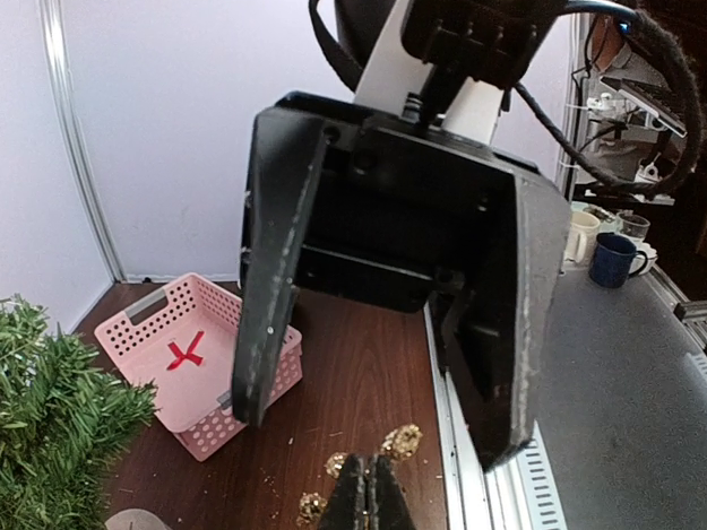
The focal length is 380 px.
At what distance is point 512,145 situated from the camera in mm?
648

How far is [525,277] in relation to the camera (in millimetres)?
87

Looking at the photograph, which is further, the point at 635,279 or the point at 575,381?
the point at 635,279

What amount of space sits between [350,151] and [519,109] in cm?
63.7

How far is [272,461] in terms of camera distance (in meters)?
0.41

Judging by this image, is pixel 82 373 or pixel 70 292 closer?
pixel 82 373

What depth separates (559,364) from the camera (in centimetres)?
49.6

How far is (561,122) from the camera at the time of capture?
23.56 inches

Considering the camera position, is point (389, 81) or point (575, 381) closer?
point (389, 81)

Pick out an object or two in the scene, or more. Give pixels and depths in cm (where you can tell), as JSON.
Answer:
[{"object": "pink perforated basket", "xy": [189, 354], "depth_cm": 57.1}, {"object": "gold glittery ornament", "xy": [401, 442]}]

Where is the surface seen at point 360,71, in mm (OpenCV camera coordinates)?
(3, -92, 165)

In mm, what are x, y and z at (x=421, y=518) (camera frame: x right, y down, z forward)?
(70, 265, 333)

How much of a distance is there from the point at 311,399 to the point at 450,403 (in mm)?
186

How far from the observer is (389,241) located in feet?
0.43

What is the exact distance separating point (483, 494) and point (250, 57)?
29.43 inches

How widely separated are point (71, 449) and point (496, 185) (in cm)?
28.0

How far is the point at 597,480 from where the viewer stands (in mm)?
329

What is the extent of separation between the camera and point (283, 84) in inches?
24.43
